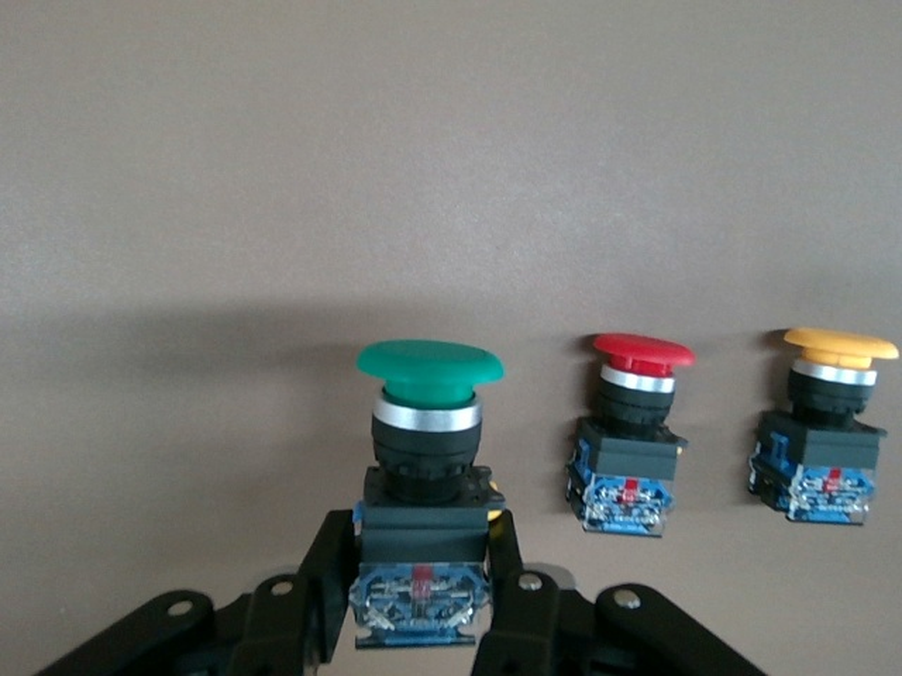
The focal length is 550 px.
1. Which side, right or left, should the arm veer to avoid clipping the red-capped button near (640, 355)?
Left.
2. To get the red-capped button near (640, 355) out of the picture by the longest sideways route, do I slide it left or right?
Left.
3. If I tell a helper to swap the yellow-capped button near (832, 348) with the green-capped button near (430, 373), in which direction would they carry the green-capped button near (430, 373) across the image, left or right?
Right.
4. Reading the objects left to right like words in a sentence, does the green-capped button near (430, 373) come before or after the yellow-capped button near (832, 348)?
Before.
